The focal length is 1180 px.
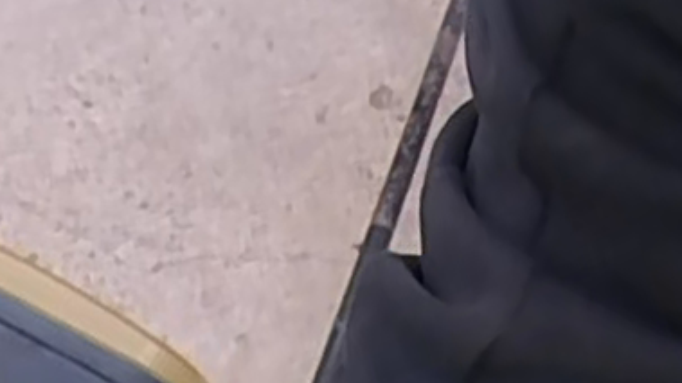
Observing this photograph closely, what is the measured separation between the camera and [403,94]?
1.603 metres

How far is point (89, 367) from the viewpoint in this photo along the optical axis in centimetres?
39.5

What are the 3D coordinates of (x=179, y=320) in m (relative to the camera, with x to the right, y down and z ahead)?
(-0.195, 0.157, 1.445)

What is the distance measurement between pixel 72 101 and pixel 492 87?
1.481 m

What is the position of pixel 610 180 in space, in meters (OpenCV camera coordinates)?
(0.056, -0.002, 0.243)

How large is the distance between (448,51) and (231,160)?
12.65 inches

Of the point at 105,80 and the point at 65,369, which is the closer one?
the point at 65,369

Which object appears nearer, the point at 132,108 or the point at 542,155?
the point at 542,155

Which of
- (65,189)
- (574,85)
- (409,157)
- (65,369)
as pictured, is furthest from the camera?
(65,189)

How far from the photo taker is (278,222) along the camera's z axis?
1557 millimetres

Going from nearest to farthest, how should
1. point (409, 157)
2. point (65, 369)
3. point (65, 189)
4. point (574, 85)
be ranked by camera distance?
1. point (574, 85)
2. point (65, 369)
3. point (409, 157)
4. point (65, 189)

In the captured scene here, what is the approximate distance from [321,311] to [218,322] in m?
0.124

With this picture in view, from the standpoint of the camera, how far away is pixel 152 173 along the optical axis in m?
1.561

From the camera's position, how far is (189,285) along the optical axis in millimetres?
1484

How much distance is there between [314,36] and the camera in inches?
65.41

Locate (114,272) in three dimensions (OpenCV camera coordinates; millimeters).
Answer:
(-283, 102, 1505)

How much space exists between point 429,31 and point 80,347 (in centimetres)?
130.3

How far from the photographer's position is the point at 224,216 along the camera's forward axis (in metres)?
1.566

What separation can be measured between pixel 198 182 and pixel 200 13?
0.781 ft

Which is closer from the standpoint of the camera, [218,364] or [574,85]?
[574,85]

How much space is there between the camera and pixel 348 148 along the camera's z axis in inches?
61.04

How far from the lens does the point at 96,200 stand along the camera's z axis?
5.128 feet

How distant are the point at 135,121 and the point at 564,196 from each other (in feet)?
4.706
